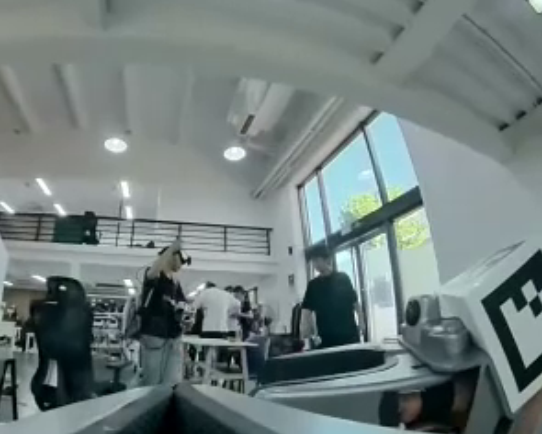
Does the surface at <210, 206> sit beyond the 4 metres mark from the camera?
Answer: Yes.
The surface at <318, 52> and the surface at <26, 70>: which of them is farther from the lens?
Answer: The surface at <26, 70> is deeper.
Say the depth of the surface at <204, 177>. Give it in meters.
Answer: Depth: 6.91 metres.
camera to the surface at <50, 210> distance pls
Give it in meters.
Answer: 5.33 metres or so.
